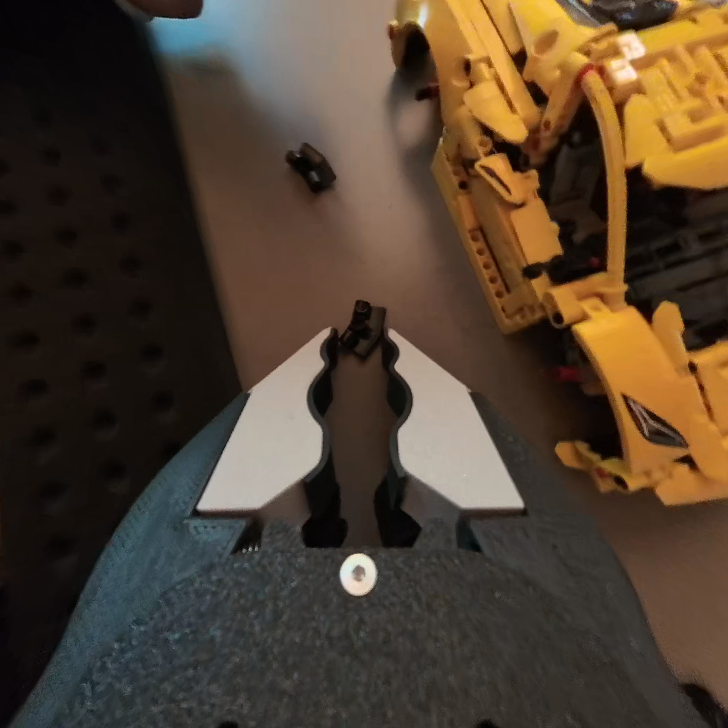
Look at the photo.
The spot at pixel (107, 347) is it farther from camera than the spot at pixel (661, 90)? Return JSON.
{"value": true}
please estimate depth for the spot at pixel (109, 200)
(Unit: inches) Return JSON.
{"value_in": 5.6}
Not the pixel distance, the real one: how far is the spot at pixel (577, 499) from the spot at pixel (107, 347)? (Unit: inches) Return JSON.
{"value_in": 8.8}
